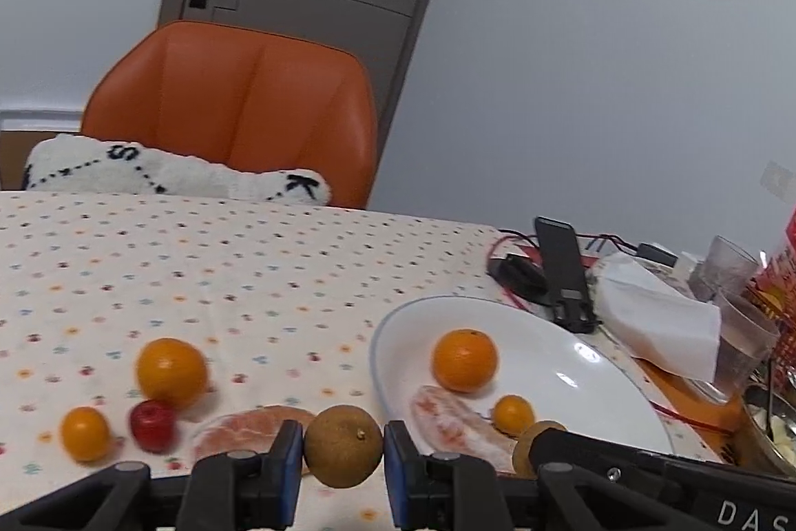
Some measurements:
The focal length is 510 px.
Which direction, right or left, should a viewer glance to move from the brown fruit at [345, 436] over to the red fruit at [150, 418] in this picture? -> left
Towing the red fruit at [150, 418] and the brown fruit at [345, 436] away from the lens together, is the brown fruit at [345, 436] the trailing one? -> yes
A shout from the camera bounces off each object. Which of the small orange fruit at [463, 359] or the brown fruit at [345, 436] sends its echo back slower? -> the small orange fruit
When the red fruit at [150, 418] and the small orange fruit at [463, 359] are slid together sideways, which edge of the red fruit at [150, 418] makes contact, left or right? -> right
